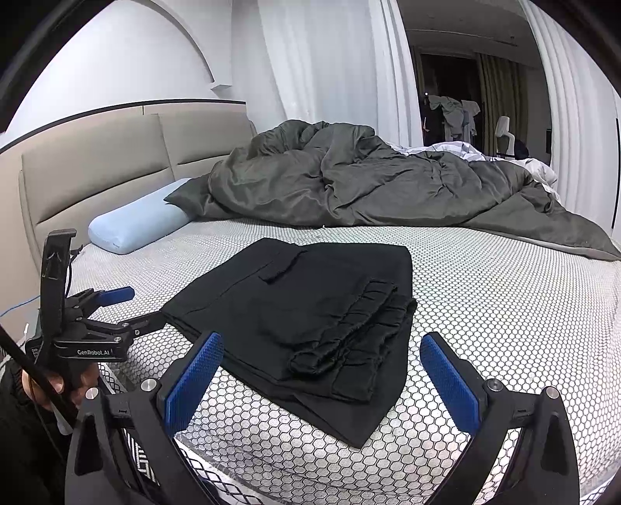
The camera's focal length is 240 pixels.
camera range to pixel 215,133 - 151.3 centimeters
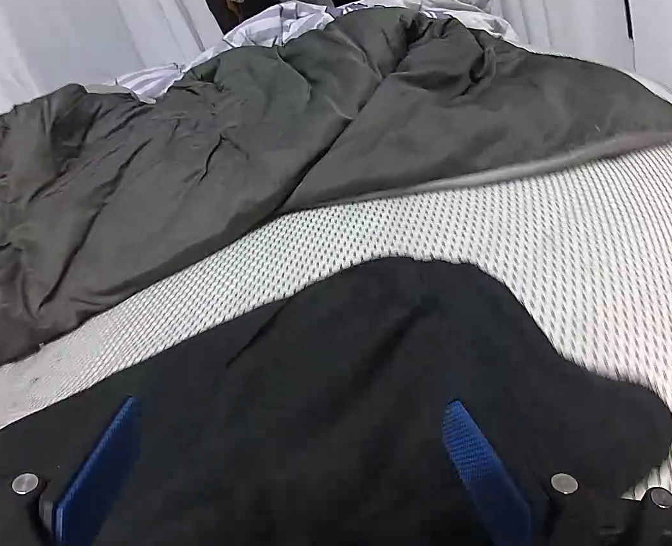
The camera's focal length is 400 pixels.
camera range to pixel 435,132 - 40.6 centimeters
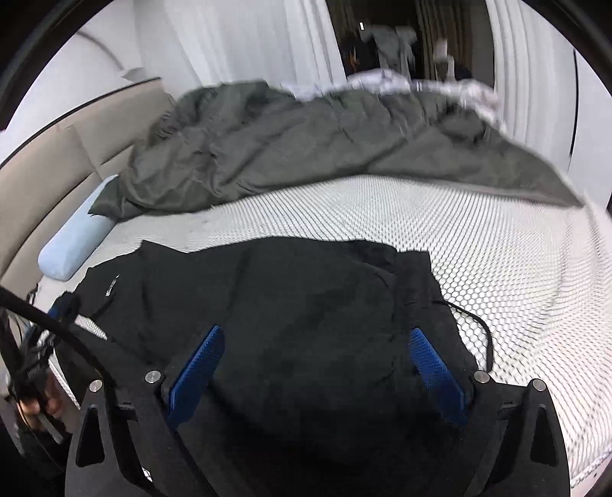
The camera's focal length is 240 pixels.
camera range to pixel 259,91 - 63.7 centimeters
